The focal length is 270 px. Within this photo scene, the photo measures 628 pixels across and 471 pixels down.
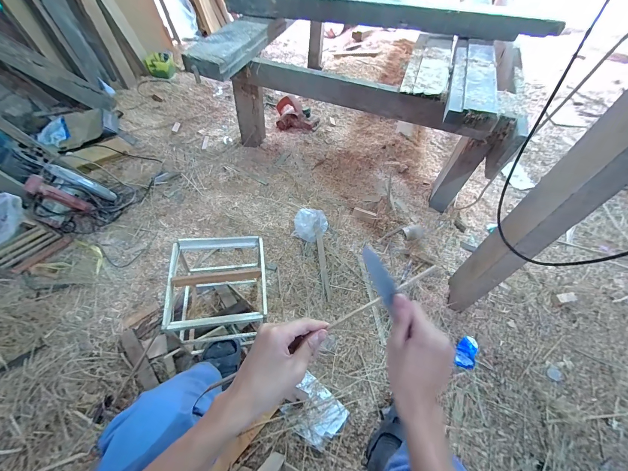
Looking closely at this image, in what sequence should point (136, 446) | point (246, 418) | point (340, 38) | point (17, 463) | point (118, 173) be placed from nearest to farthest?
point (246, 418) < point (136, 446) < point (17, 463) < point (118, 173) < point (340, 38)

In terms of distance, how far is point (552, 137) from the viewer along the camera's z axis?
162.8cm

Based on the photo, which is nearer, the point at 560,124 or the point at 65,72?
the point at 65,72

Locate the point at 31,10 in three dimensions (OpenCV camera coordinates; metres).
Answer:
(-1.245, -0.992, 1.196)

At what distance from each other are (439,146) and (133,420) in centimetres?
166.0

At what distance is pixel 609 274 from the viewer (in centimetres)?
112.8

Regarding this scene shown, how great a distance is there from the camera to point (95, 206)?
104.7 centimetres

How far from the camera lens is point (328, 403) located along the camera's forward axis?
31.49 inches

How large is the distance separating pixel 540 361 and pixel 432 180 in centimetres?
80.9

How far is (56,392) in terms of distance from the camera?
0.77 meters

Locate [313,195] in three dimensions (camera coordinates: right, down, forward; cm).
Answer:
(-0.1, -18.5, 125.0)

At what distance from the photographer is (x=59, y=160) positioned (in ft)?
3.66

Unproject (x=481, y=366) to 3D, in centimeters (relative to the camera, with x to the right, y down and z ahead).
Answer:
(54.3, 42.6, 88.0)

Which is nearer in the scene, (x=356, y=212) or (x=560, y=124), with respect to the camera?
(x=356, y=212)

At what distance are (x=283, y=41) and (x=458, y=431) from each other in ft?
8.87

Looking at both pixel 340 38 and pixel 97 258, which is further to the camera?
pixel 340 38

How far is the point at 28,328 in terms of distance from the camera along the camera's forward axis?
2.771ft

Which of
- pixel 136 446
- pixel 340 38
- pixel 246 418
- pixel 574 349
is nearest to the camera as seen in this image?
pixel 246 418

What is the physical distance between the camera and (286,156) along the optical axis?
1.32 m

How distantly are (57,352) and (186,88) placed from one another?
1502 millimetres

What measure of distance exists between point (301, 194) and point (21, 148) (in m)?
1.15

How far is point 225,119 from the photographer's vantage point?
152.5 cm

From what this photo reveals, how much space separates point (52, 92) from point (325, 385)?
180.9cm
